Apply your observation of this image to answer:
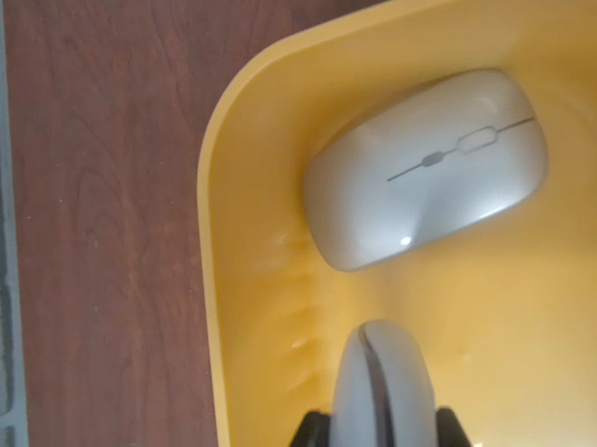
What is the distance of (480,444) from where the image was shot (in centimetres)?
16.9

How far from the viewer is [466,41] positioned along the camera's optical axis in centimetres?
12.5

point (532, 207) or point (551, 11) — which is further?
point (532, 207)

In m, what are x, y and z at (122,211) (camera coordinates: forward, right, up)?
(0.300, -0.116, 0.009)

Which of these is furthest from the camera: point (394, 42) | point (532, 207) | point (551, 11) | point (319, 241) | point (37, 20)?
point (37, 20)

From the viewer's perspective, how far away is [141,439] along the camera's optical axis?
30.1 centimetres

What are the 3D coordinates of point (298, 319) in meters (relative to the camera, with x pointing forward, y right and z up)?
(0.199, 0.002, -0.043)

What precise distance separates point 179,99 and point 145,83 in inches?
1.26

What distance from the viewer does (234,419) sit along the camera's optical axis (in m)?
0.17

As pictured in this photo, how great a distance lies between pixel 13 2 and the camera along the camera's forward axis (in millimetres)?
356

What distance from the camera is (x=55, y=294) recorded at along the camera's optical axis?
0.34 metres

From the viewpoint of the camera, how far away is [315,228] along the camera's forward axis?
0.19 metres

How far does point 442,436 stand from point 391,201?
0.10 metres

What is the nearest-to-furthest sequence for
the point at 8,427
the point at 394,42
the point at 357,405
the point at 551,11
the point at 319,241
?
the point at 357,405, the point at 551,11, the point at 394,42, the point at 319,241, the point at 8,427

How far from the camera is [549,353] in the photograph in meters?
0.15

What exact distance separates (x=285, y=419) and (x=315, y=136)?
122 mm

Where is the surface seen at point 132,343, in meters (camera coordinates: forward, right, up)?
(0.301, -0.107, -0.075)

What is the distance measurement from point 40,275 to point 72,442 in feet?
0.39

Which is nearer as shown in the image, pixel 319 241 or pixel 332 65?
pixel 332 65

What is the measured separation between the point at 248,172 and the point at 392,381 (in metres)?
0.12

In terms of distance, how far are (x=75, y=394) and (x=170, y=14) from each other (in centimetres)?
26.3

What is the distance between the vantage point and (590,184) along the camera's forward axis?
0.447ft

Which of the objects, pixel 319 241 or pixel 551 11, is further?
pixel 319 241
